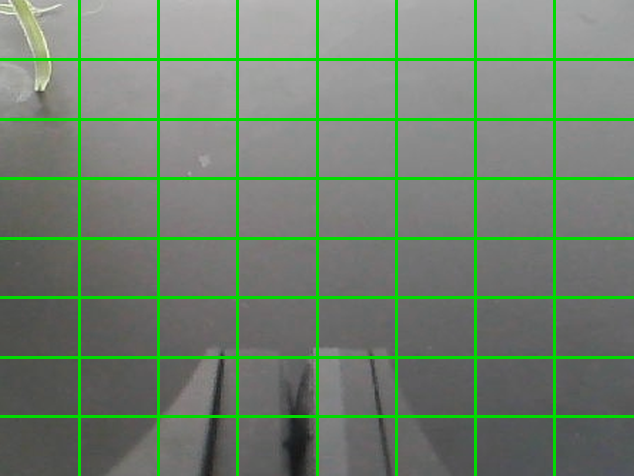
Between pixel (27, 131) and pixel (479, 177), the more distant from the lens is pixel (27, 131).
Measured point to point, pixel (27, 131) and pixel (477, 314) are 33.3 centimetres apart.
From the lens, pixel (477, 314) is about 31.7 centimetres away.
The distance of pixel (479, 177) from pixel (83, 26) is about 42.4 centimetres.
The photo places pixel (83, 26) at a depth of 64.7 centimetres.
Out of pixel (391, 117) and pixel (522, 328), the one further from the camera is pixel (391, 117).
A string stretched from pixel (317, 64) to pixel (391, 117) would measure 10.6 centimetres.
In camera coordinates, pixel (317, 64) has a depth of 54.7 centimetres.
